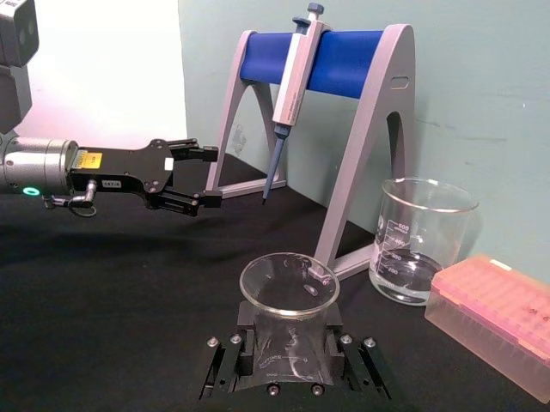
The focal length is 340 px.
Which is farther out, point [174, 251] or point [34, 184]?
point [174, 251]
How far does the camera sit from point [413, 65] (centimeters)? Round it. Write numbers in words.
thirty-four centimetres
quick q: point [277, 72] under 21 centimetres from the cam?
no
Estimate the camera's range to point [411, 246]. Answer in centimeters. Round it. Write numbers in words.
thirty-four centimetres
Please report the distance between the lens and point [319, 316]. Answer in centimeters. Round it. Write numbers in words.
fourteen centimetres
